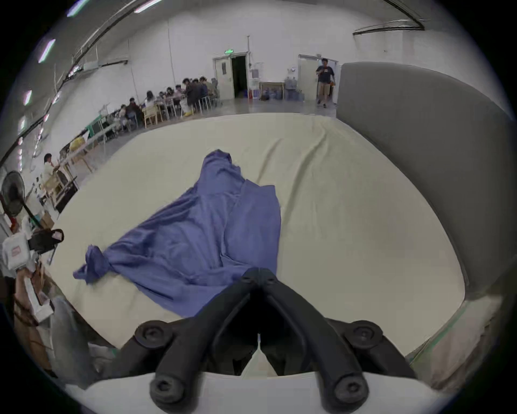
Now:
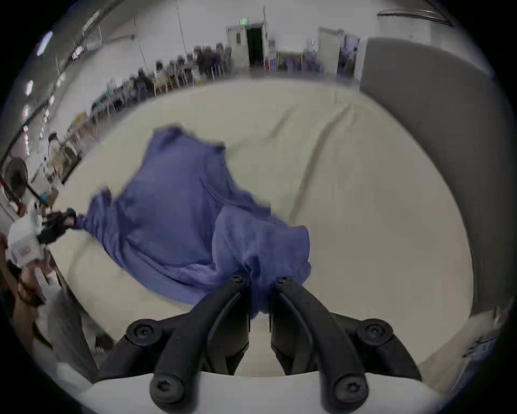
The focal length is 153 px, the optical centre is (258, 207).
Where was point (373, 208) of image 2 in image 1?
[351, 220]
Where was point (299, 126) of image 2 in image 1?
[282, 157]
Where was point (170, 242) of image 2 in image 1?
[180, 263]
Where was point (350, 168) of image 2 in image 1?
[329, 189]
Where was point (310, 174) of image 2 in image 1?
[295, 198]
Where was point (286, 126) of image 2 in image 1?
[272, 158]
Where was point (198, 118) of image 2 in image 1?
[192, 152]
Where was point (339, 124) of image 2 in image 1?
[318, 150]
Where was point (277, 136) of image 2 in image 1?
[264, 167]
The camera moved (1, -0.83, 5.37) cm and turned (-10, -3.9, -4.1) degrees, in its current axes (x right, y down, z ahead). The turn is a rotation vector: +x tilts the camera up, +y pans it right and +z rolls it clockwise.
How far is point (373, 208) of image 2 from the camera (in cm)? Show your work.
Match in image 1: (351, 220)
Lens distortion: too large to triangulate
Depth ≈ 23.9 cm
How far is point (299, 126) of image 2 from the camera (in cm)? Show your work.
Match in image 1: (282, 157)
Lens distortion: too large to triangulate
Depth ≈ 40.1 cm
